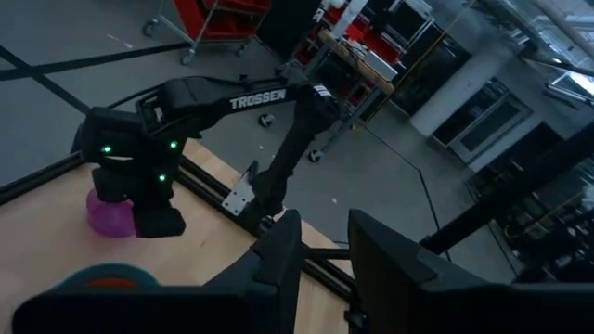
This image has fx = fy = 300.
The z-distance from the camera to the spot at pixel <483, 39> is 15.6 feet.
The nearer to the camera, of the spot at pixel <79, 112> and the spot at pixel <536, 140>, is the spot at pixel <79, 112>.
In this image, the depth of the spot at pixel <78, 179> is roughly 2.0 feet.
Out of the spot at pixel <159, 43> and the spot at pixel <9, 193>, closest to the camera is the spot at pixel <9, 193>.
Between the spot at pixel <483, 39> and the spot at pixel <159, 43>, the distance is 15.6 feet.
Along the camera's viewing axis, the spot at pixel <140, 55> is 8.4 feet out.
